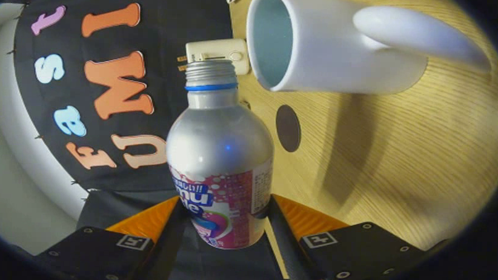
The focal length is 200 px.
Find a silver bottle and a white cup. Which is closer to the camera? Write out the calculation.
Silver bottle: pixel (219, 139), depth ≈ 9.9 cm
White cup: pixel (332, 43), depth ≈ 6.7 cm
Depths: 6.7 < 9.9
Closer to the camera: white cup
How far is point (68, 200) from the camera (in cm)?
147.3
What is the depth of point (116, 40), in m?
0.70
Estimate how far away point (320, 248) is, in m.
0.06
